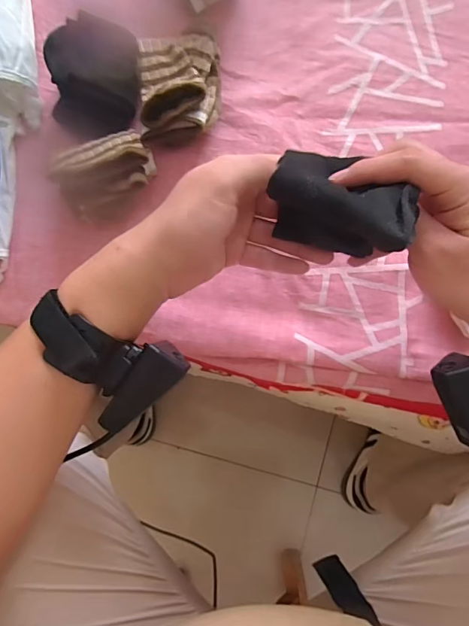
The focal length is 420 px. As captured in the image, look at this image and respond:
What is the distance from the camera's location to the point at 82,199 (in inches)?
14.70

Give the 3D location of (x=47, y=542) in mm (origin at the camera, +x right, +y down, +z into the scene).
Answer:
(-152, 187, 342)

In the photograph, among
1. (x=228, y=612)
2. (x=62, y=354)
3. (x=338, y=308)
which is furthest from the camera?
(x=338, y=308)

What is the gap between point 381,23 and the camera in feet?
1.385

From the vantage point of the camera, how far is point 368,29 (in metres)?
0.423

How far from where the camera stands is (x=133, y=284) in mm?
268

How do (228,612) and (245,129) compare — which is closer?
(228,612)

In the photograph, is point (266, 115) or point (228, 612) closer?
point (228, 612)

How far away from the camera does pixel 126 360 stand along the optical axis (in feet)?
0.949

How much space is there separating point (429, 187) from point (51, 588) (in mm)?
413

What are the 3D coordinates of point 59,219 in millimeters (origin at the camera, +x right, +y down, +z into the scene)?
(-173, -92, 413)

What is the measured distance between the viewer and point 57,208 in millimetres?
414

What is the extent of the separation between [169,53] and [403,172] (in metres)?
0.275

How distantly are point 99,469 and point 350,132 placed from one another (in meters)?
0.410

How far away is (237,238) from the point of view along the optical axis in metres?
0.331

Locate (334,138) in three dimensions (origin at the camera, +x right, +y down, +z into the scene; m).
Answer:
(0.097, -0.169, 0.407)

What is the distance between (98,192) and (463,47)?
15.05 inches

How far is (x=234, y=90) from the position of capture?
1.373 ft

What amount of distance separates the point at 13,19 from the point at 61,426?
0.377m

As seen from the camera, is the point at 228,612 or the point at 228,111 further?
the point at 228,111

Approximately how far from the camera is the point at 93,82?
1.249 feet

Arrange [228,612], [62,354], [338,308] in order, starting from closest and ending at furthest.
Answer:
[62,354] < [228,612] < [338,308]

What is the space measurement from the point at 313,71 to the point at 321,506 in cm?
77.6
